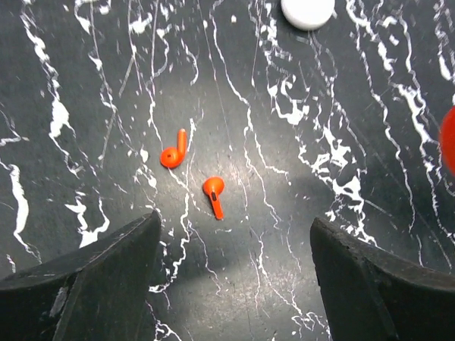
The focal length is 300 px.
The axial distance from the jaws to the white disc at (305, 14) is 20.7 centimetres.
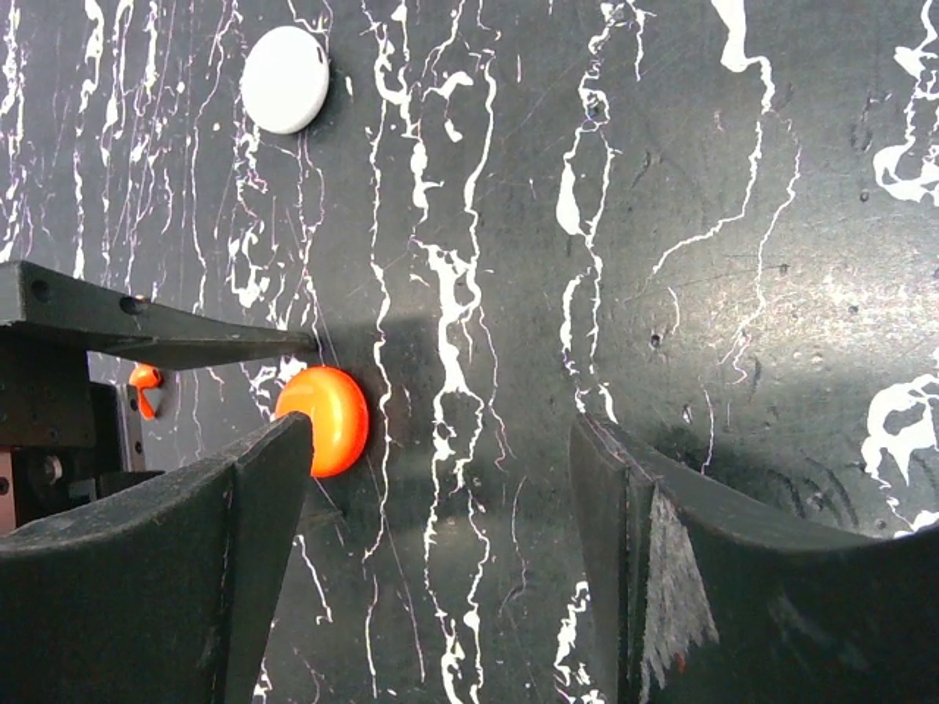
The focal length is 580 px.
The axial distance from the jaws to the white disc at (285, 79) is 19.7 centimetres.
